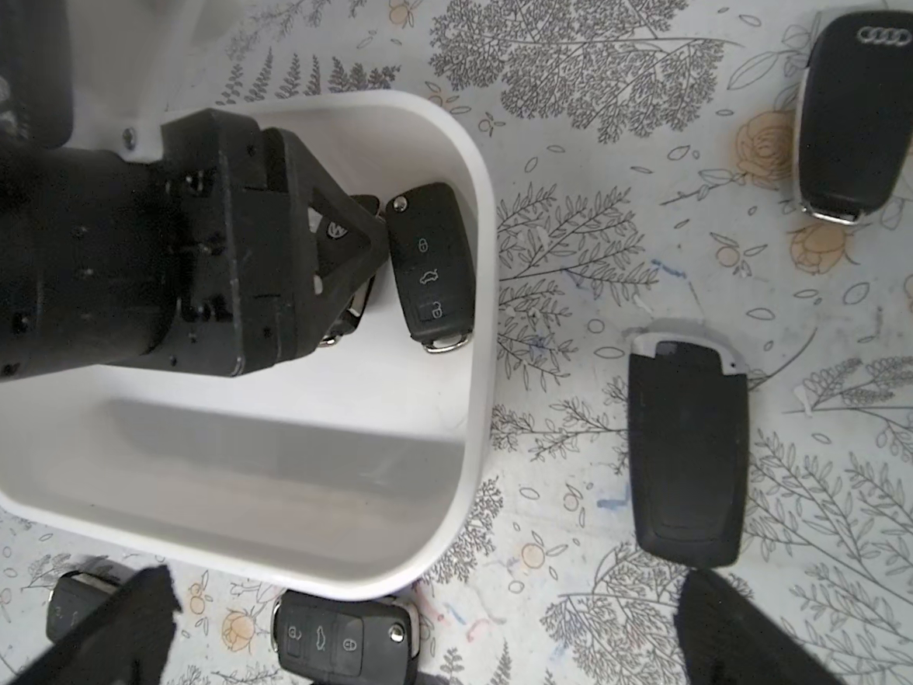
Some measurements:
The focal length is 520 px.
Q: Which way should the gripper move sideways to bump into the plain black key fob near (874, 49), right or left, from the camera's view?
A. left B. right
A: B. right
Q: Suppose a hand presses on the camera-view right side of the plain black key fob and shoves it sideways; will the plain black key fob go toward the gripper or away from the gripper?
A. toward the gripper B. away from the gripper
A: A. toward the gripper
